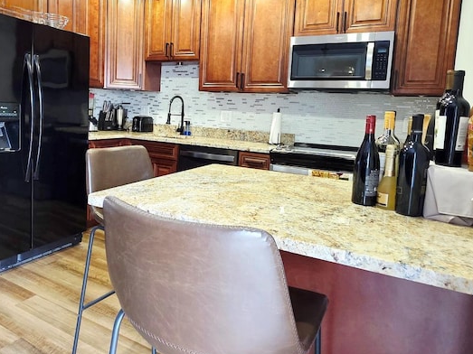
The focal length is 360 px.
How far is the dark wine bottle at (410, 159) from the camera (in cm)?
95.8
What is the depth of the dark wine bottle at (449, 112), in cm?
97.6
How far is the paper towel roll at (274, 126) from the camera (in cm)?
327.0
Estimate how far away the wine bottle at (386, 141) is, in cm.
105.8
